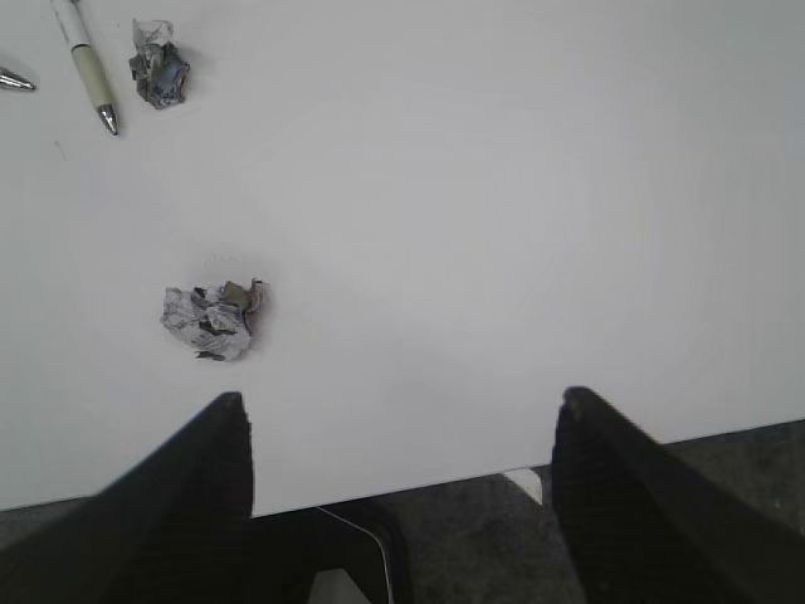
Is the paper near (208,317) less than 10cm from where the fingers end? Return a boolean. false
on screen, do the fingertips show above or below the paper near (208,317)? below
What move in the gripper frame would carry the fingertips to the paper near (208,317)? 9.3cm to the left, 7.4cm down and 17.8cm forward
